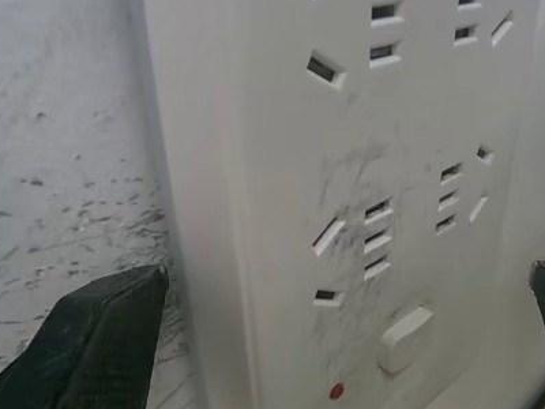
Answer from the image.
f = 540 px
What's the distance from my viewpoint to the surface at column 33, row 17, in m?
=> About 0.082 meters.
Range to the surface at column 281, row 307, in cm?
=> About 9.4 centimeters.
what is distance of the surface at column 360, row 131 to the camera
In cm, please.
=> About 9.5 centimeters.
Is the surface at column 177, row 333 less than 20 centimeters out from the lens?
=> Yep.
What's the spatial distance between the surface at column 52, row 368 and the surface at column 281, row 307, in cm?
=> About 4.0 centimeters.
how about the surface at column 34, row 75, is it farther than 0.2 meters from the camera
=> Nope.
